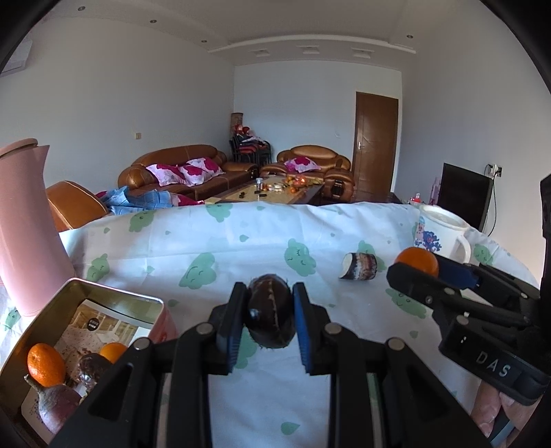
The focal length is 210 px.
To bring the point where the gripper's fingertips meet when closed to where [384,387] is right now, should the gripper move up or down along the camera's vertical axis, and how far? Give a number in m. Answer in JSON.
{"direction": "down", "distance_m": 0.017}

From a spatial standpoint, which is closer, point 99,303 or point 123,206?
point 99,303

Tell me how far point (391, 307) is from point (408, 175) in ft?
12.175

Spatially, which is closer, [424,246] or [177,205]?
[424,246]

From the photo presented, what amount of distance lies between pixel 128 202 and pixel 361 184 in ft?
13.107

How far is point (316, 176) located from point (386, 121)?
80.90 inches

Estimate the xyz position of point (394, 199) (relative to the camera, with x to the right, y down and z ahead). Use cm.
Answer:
(239.2, -70.2, 349.2)

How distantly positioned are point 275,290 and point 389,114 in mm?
4507

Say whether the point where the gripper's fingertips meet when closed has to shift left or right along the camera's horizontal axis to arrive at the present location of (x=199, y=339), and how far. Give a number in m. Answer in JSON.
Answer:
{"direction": "left", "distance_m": 0.026}

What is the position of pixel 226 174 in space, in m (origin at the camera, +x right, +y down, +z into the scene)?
(-0.632, -0.893, 2.952)

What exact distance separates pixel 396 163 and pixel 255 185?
3.150 metres

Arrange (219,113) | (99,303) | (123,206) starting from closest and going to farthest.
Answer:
1. (99,303)
2. (123,206)
3. (219,113)

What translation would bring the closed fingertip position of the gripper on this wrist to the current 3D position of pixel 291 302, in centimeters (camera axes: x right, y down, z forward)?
(1.2, 0.0, -2.6)

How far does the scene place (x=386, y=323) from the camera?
0.194 meters

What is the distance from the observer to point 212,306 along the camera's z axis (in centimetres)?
22.1

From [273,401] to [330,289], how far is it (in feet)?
0.519

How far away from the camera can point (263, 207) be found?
1.108 ft

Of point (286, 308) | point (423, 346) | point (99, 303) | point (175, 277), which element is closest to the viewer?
point (286, 308)

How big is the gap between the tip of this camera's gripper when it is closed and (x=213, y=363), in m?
0.070

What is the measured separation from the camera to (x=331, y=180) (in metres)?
3.017

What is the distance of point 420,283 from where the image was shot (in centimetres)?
9.9

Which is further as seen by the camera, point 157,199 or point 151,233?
point 157,199

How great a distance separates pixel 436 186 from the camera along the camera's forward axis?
159.5cm

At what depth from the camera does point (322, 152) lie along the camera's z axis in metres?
3.515

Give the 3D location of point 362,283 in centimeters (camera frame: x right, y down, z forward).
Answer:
(12.6, 6.5, 26.0)

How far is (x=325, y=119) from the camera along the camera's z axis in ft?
11.714

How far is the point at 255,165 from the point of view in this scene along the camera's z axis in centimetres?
350.8
